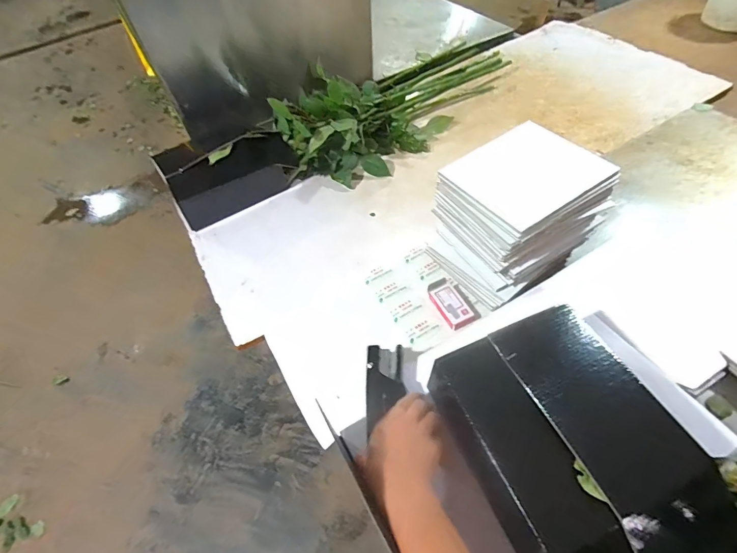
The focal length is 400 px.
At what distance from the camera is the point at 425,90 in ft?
3.26

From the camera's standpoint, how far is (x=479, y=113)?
95.1cm

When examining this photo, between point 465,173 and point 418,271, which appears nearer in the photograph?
point 465,173

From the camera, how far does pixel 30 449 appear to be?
4.382 feet

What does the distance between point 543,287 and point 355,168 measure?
0.47 m

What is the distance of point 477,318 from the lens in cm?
59.6

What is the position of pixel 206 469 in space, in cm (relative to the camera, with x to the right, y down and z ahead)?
(-50.2, 59.9, 124.1)

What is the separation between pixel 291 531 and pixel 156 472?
1.608ft

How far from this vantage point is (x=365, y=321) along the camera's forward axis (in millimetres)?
624

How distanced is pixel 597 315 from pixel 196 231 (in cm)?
72.0

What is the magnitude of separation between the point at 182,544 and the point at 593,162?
1368 millimetres

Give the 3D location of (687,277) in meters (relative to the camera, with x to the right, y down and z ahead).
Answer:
(0.487, 0.002, 0.610)

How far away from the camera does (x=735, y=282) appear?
60.3cm

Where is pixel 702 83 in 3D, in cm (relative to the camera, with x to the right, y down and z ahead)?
(75.8, -43.7, 90.7)

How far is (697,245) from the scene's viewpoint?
0.66 metres

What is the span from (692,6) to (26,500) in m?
2.54

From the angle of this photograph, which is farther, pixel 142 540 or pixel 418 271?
pixel 142 540

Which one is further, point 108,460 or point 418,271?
point 108,460

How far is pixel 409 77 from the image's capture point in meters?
1.02

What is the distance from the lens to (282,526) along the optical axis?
1140 millimetres

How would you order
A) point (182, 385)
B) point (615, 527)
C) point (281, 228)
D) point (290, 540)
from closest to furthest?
point (615, 527) → point (281, 228) → point (290, 540) → point (182, 385)

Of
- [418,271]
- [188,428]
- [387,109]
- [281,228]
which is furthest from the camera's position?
[188,428]

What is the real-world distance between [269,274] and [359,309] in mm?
201
